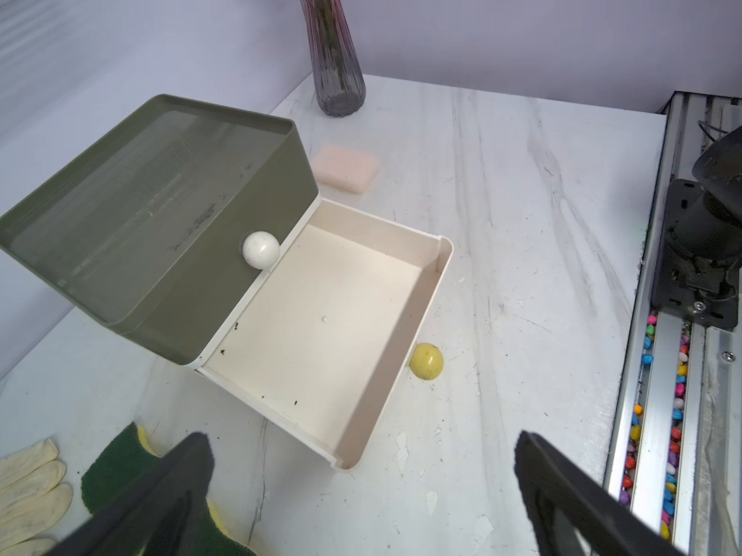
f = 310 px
Query: For the fingertips to meet the green sponge, what sideways, vertical and forward/back shift is required? Tell me briefly.
Result: The fingertips need to go 25.9 centimetres left, 23.5 centimetres down and 15.7 centimetres forward.
